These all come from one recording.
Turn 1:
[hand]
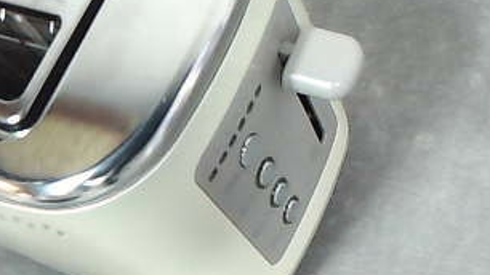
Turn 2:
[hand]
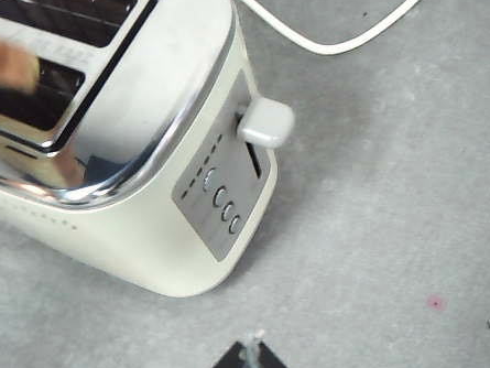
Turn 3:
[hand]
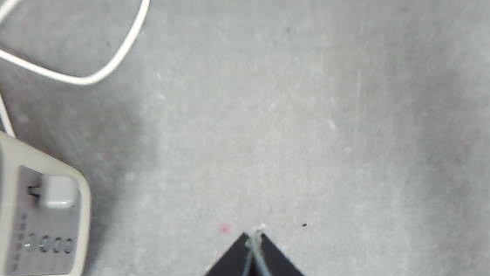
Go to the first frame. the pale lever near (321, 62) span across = 3.1 cm
